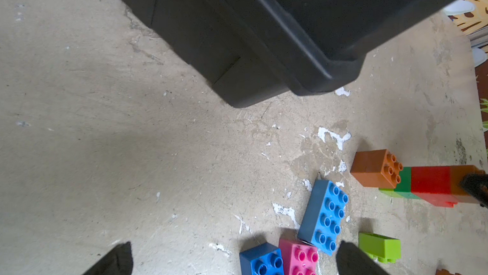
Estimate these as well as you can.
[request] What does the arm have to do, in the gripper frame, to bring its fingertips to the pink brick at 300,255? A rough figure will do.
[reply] Go 2 inches right, 4 inches down and 3 inches forward.
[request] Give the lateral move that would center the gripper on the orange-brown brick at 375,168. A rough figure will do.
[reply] From here, 6 inches right.
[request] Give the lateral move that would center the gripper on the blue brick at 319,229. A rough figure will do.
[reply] From here, 3 inches right.
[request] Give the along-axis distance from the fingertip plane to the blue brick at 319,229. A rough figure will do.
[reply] The blue brick at 319,229 is 4 inches ahead.
